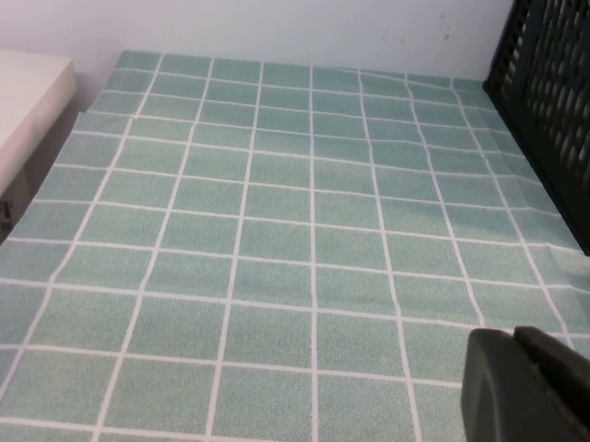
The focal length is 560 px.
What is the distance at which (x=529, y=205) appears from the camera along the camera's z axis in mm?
412

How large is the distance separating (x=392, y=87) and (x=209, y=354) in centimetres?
35.3

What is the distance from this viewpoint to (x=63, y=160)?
40.1 cm

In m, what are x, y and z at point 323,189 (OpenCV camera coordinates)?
(0.018, -0.027, 0.403)

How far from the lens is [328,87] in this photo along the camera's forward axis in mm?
528

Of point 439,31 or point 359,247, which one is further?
point 439,31

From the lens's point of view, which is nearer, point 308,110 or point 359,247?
point 359,247

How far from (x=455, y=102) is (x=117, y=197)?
0.326 metres

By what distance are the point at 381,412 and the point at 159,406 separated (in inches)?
4.04

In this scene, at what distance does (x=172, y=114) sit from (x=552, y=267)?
1.013 feet

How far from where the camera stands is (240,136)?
0.448m

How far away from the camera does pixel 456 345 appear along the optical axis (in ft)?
0.988

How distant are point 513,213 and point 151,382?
275mm

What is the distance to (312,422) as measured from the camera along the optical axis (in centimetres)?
25.7

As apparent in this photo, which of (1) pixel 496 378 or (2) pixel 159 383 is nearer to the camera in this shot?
(1) pixel 496 378

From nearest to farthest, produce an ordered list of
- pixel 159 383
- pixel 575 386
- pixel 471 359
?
1. pixel 575 386
2. pixel 471 359
3. pixel 159 383

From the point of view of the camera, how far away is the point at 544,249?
375mm

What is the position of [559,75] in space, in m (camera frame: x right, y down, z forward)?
(0.200, -0.117, 0.434)

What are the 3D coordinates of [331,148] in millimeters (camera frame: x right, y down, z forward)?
(27, -62, 447)

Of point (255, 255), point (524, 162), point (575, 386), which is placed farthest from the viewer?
point (524, 162)

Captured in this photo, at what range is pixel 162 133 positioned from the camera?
44.0 centimetres

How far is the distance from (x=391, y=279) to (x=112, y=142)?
0.235 metres

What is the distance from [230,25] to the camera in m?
0.534
